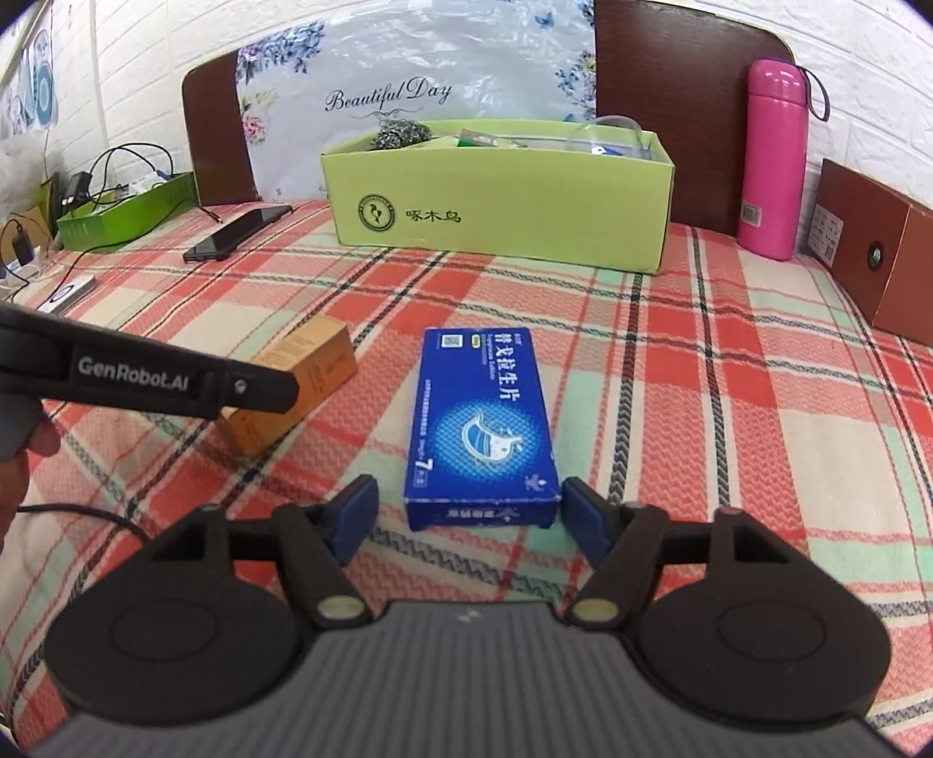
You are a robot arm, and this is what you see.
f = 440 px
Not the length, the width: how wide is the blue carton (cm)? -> about 5.0cm
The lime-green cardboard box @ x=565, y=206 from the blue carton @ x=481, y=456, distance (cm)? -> about 21.9cm
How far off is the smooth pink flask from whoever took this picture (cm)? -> about 24.2cm
